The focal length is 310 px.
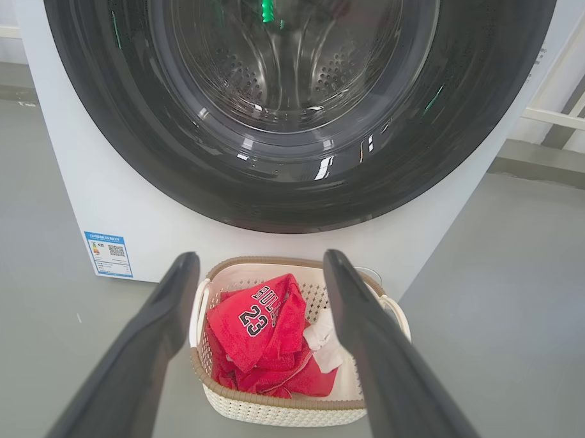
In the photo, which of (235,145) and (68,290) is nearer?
(235,145)

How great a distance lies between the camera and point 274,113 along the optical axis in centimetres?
42.9

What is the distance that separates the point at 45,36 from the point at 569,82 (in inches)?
66.64

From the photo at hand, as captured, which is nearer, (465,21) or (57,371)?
(465,21)

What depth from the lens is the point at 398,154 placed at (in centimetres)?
39.5

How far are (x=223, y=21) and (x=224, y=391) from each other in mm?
435

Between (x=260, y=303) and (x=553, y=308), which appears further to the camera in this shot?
(x=553, y=308)

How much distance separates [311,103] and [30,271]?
2.129 feet

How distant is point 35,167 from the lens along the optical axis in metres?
0.825

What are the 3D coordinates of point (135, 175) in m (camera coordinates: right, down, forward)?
(-0.234, -0.065, 0.442)

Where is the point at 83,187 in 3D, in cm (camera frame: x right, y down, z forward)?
(-33.0, -4.9, 46.0)

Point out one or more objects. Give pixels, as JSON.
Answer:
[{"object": "glass", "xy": [292, 63]}]

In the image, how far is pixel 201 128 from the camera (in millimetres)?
398

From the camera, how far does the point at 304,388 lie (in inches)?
17.98

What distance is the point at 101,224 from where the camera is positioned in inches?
20.01

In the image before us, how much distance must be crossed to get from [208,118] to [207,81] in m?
0.050

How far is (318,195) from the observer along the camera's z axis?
0.426m

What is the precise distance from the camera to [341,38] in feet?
1.202
